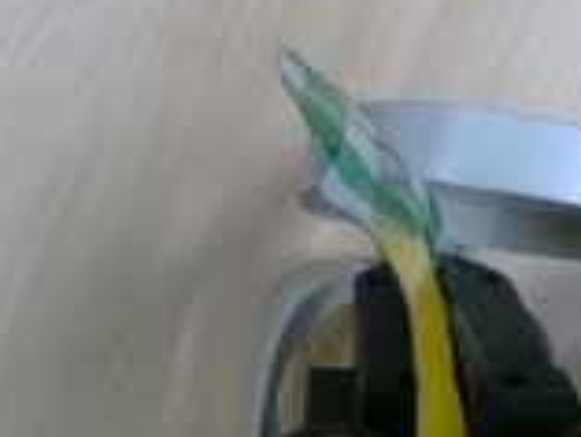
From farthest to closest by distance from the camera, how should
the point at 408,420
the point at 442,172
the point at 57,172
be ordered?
1. the point at 57,172
2. the point at 442,172
3. the point at 408,420

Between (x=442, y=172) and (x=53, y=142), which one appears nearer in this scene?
(x=442, y=172)

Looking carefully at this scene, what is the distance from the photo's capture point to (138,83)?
0.287 m

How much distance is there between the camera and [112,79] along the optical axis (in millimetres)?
286

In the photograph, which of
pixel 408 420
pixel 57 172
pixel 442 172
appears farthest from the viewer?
pixel 57 172

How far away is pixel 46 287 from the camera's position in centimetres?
28.2

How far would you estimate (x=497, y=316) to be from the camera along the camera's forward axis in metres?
0.094

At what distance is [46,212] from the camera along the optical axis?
0.283 m

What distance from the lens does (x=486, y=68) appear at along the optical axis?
29.7 centimetres

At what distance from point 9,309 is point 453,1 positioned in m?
0.192

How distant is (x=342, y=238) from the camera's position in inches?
11.48

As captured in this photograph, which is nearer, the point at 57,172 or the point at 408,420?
the point at 408,420

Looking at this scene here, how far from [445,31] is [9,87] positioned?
6.10 inches

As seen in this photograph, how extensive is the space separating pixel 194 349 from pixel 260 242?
4.5 cm

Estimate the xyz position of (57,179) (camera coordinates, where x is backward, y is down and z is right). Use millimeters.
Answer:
(-284, -13, -79)

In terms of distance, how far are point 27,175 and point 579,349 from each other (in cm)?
21.1

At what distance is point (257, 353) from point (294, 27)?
0.382ft

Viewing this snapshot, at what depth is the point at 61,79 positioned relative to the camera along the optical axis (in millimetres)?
284

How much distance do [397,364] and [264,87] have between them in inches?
8.38

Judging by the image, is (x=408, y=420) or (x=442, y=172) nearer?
(x=408, y=420)

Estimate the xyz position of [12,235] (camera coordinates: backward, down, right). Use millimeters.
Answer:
(-282, 6, -94)

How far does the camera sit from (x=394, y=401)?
0.271 ft

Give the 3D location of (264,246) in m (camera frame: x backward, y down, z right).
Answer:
(-0.289, 0.010, -0.009)
